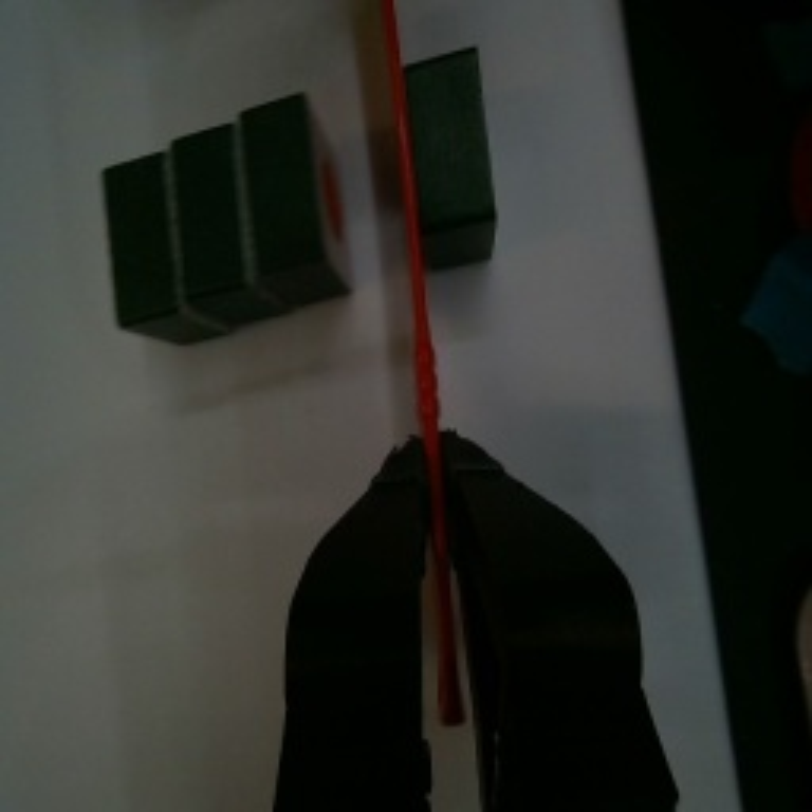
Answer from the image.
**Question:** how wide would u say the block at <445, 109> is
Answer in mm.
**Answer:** It's about 18 mm across.

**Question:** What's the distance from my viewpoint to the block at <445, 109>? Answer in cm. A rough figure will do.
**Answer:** 13 cm.

